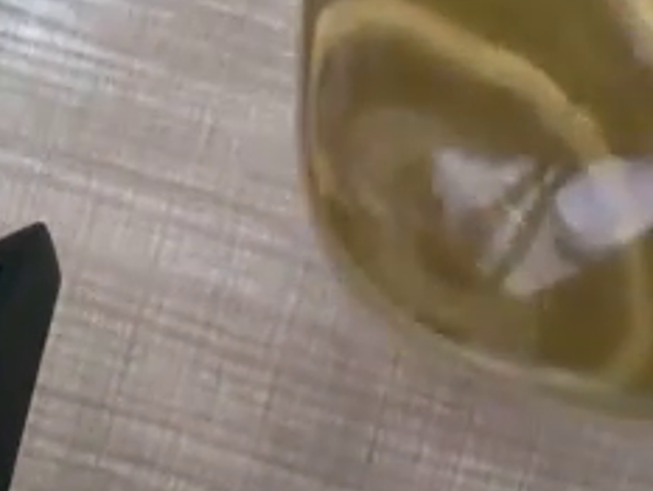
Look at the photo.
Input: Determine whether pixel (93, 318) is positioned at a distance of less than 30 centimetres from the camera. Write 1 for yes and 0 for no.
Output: 1
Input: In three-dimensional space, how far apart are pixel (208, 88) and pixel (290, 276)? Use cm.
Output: 4.3 centimetres
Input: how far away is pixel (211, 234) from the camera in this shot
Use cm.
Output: 18.9 centimetres
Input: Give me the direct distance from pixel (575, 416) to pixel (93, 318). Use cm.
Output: 10.1 centimetres
